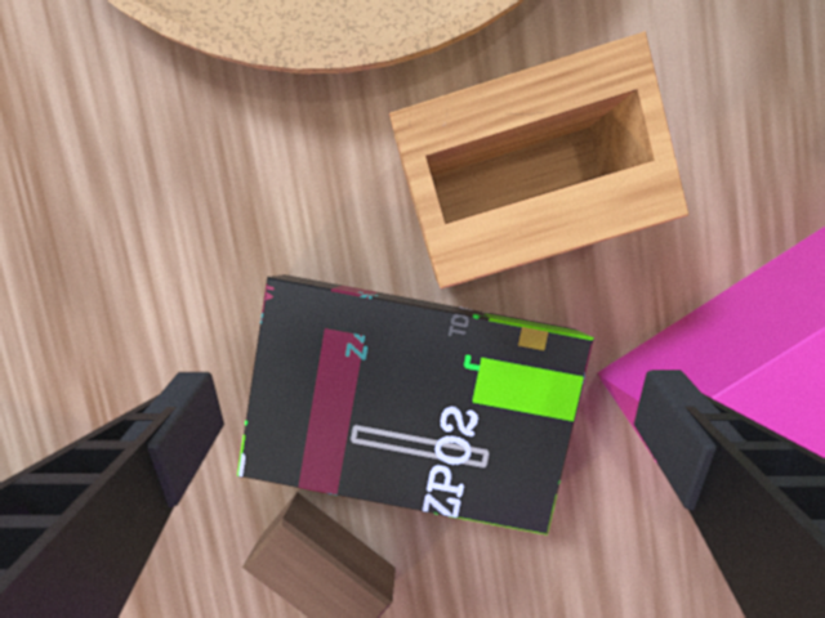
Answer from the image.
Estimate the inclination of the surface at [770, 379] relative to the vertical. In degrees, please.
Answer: 90 deg.
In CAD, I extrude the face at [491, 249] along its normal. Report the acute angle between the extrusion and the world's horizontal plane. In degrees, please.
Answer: 90 deg.
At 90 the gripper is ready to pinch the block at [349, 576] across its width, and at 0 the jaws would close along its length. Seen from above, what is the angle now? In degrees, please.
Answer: 40 deg.
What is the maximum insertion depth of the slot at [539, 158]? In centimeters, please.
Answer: 3.3 centimetres.
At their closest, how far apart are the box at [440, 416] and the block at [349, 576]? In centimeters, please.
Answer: 1.2 centimetres.
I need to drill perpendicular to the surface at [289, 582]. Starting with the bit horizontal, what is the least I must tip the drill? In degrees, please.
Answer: 90 deg.
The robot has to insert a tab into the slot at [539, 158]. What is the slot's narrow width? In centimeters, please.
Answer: 1.7 centimetres.
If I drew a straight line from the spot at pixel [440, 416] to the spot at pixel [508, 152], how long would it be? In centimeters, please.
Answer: 8.7 centimetres.
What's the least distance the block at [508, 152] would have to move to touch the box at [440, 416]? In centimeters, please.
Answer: 0.8 centimetres.
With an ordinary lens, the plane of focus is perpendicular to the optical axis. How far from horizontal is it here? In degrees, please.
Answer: 6 deg.
